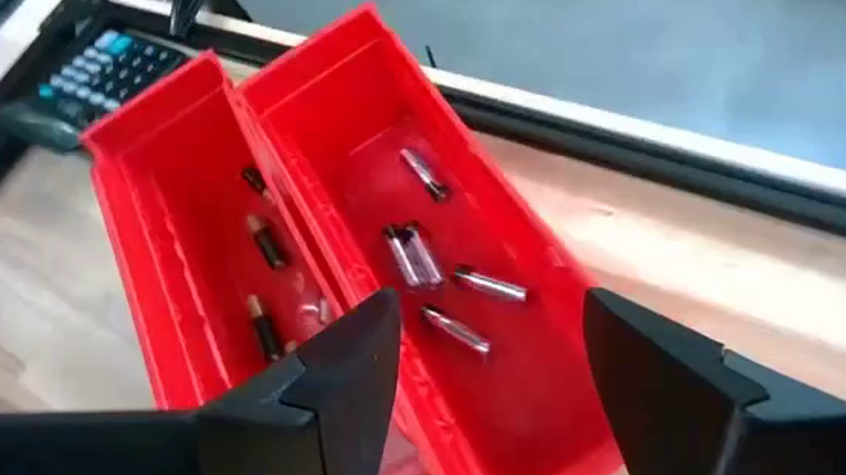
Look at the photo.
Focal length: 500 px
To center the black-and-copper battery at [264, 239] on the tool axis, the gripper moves 6 in left and 3 in down.
